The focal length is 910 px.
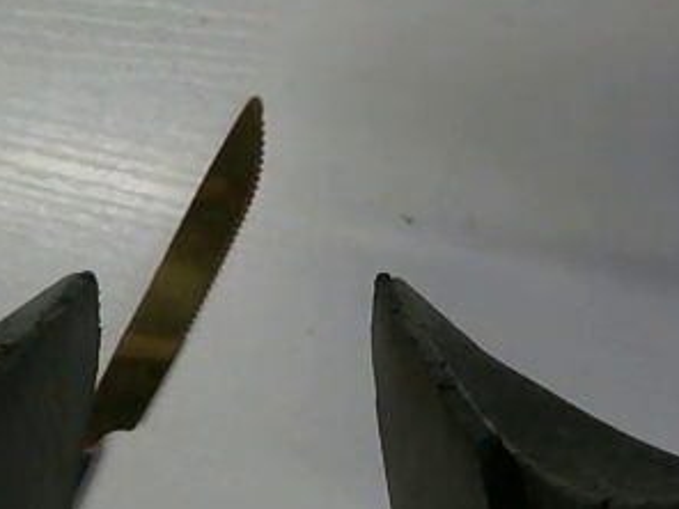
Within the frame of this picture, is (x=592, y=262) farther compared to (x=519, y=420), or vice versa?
(x=592, y=262)

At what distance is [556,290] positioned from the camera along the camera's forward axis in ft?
0.80

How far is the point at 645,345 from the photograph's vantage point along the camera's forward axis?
0.810 feet

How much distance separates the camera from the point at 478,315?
0.25m

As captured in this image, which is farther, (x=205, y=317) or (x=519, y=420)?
(x=205, y=317)

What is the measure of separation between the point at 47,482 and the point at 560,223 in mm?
160

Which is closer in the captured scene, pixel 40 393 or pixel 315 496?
pixel 40 393

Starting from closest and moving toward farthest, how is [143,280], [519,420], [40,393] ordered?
[519,420], [40,393], [143,280]

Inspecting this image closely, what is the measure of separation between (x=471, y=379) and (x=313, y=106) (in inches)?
5.70

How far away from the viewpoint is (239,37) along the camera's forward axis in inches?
9.07

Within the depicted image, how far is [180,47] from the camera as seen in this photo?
232 mm

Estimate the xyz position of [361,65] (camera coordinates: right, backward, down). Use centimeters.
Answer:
(0.5, -23.0, -4.9)

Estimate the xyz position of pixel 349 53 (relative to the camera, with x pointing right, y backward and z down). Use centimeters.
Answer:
(0.2, -23.0, -5.2)

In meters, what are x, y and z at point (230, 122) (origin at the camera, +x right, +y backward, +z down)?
(-0.029, -0.237, -0.035)

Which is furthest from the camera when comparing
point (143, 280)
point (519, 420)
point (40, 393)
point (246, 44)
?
point (143, 280)

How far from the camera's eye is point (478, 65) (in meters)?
0.23

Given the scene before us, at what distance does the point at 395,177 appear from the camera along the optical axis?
23.8 centimetres

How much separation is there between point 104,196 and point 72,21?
0.158ft

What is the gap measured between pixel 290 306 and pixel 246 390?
0.03 metres

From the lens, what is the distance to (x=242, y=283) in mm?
250

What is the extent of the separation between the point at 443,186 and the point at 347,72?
3.9cm

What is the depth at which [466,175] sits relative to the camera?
237 mm
